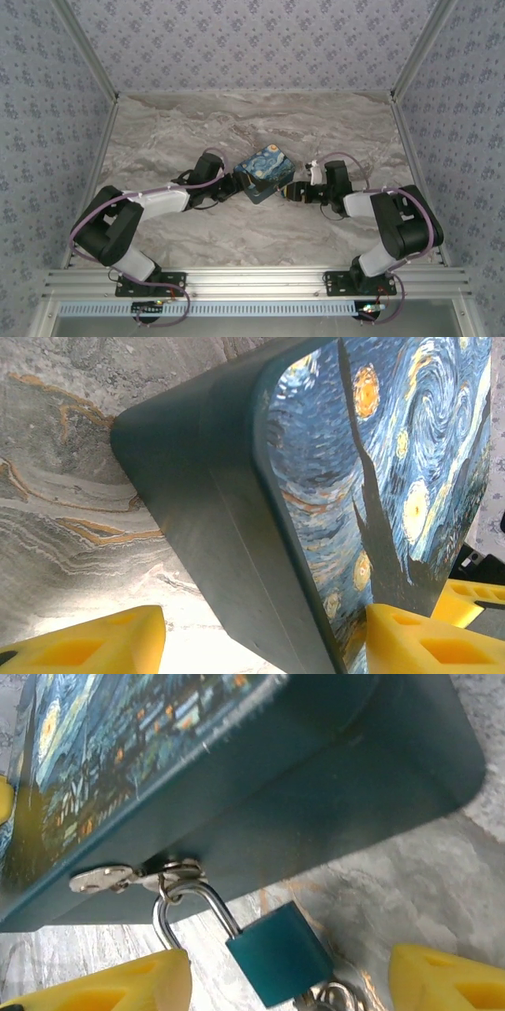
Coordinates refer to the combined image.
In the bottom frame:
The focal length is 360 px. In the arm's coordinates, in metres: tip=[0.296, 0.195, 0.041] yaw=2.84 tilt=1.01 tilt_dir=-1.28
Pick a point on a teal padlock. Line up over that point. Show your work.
Teal padlock: pixel (276, 955)
Where the gripper would land: (325, 962)
Error right in the picture ≈ -0.011 m
Error up in the picture ≈ 0.002 m
Picture right, in the arm's axes = (cos(yaw), sin(yaw)) = (cos(2.84), sin(2.84)) = (-0.955, 0.297)
Picture up, in the arm's axes = (-sin(yaw), cos(yaw)) = (-0.297, -0.955)
Move = error right × picture right + error up × picture up = -0.011 × (-0.955, 0.297) + 0.002 × (-0.297, -0.955) = (0.010, -0.005) m
New position = tip + move = (0.296, 0.195) + (0.010, -0.005) = (0.306, 0.190) m
Length of the move = √(0.010² + (-0.005)²) = 0.011 m
Lined up before the move (within 0.02 m)? 0.011 < 0.02, so yes
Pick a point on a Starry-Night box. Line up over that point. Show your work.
Starry-Night box: pixel (265, 760)
Where the gripper would land: (325, 962)
Error right in the picture ≈ 0.030 m, ignoring height (the point only appears left of the landing spot because of the viewpoint)
Error up in the picture ≈ 0.031 m
Picture right, in the arm's axes = (cos(yaw), sin(yaw)) = (cos(2.84), sin(2.84)) = (-0.955, 0.297)
Picture up, in the arm's axes = (-sin(yaw), cos(yaw)) = (-0.297, -0.955)
Move = error right × picture right + error up × picture up = 0.030 × (-0.955, 0.297) + 0.031 × (-0.297, -0.955) = (-0.038, -0.021) m
New position = tip + move = (0.296, 0.195) + (-0.038, -0.021) = (0.258, 0.174) m
Length of the move = √((-0.038)² + (-0.021)²) = 0.043 m
Lined up before the move (within 0.02 m)? 0.043 ≥ 0.02, so no
